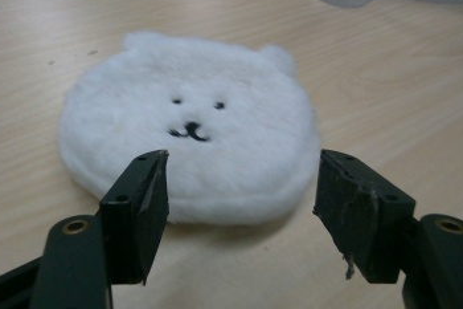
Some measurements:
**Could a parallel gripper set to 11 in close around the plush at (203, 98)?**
yes

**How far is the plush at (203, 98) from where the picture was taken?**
165 mm.

